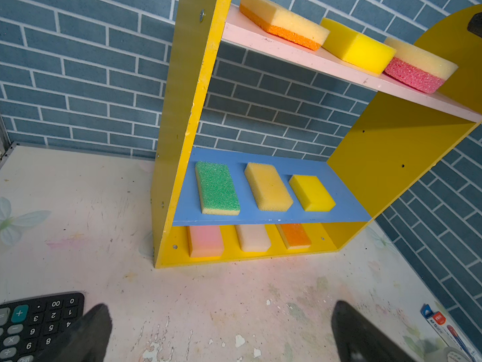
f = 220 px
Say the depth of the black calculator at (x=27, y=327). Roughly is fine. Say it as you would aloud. Thirty-two centimetres
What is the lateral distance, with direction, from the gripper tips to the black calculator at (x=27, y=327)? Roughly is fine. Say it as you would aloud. Left twenty-seven centimetres
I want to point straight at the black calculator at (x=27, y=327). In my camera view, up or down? Down
